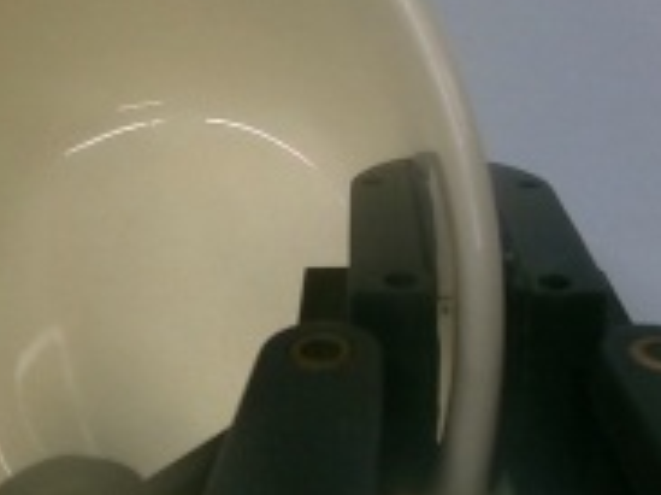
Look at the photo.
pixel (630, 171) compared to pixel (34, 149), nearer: Pixel (630, 171)
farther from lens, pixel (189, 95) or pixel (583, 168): Pixel (189, 95)
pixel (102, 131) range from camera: 15.5 cm
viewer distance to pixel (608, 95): 12.6 cm
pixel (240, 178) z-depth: 14.5 cm
